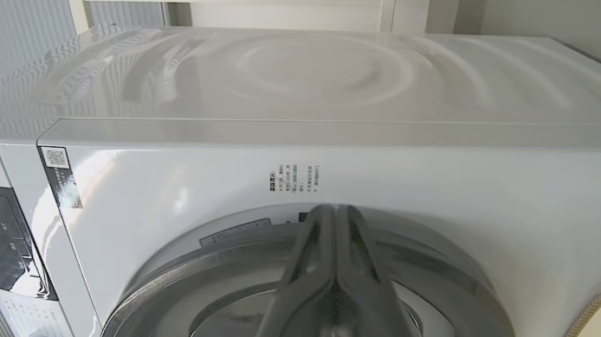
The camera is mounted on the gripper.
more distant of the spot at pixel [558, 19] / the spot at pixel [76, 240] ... the spot at pixel [558, 19]
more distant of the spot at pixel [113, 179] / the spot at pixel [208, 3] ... the spot at pixel [208, 3]
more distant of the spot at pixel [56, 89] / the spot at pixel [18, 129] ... the spot at pixel [56, 89]
